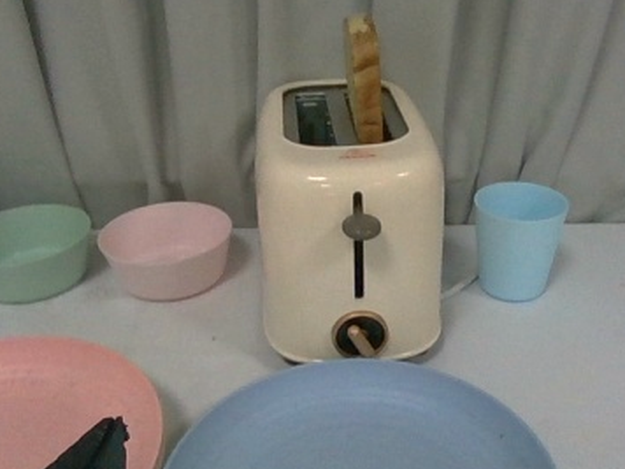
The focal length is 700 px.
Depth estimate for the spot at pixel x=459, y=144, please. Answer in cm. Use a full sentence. Measured from the camera, the spot at pixel x=459, y=144 is 64.9 cm away.
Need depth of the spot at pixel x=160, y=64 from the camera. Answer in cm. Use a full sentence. In camera coordinates, the spot at pixel x=160, y=64 has a depth of 62.4 cm.
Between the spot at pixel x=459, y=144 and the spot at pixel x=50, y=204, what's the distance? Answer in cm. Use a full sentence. The 3D distance between the spot at pixel x=459, y=144 and the spot at pixel x=50, y=204 comes to 39.0 cm.
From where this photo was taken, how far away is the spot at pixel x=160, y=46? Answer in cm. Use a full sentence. The spot at pixel x=160, y=46 is at a depth of 61.5 cm.
